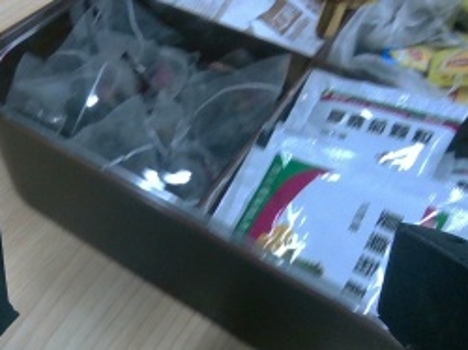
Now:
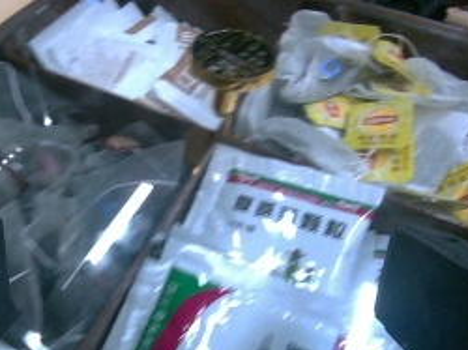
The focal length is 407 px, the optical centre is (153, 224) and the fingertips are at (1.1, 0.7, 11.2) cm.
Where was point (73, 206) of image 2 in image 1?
[183, 111]
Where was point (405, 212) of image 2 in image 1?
out of view
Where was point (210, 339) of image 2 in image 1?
[310, 208]
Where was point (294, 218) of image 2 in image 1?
[384, 126]
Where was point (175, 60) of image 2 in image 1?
[268, 7]
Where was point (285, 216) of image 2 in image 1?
[376, 125]
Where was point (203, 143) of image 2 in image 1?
[300, 66]
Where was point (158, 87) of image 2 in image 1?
[256, 25]
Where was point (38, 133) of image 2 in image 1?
[153, 50]
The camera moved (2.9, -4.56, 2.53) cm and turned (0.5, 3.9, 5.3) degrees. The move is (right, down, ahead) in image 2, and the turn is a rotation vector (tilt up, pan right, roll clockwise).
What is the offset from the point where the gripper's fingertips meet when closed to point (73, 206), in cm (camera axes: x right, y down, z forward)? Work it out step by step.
Match in image 1: (183, 111)
Lens distortion: small
With the camera's turn undone = (183, 111) rotated by (-0.5, -3.9, -5.3) degrees = (145, 114)
Shift in y = 114 - 206 = -92 px
Pixels from centre = 114 - 224 = -110 px
Depth = (focal length · move down - pixels from centre · move ahead) / shift = (407 · (-4.56) - (-110) · 2.53) / (-92) = (-1855.92 - (-278.3)) / (-92) = -1577.62 / (-92) = 17.1 cm
Right of the camera = (x - centre x) · depth / focal length = (73 - 153) · 17.1 / 407 = -3.4 cm
Down from the camera = (y - centre y) · depth / focal length = (206 - 224) · 17.1 / 407 = -0.8 cm
Offset = (right, down, depth) - fingertips = (-3.4, -0.8, 17.1) - (1.1, 0.7, 11.2) = (-4.5, -1.5, 5.9) cm
Would the fingertips close on that exact spot? no
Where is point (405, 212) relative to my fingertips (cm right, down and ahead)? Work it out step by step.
Match in image 1: out of view, so can't triangulate
Depth ≈ 15.7 cm
Right of the camera = (x - centre x) · depth / focal length = (405 - 153) · 15.7 / 407 = 9.7 cm
Down from the camera = (y - centre y) · depth / focal length = (212 - 224) · 15.7 / 407 = -0.5 cm
Offset = (right, down, depth) - fingertips = (9.7, -0.5, 15.7) - (1.1, 0.7, 11.2) = (8.6, -1.2, 4.5) cm
Would the fingertips close on that exact spot? no
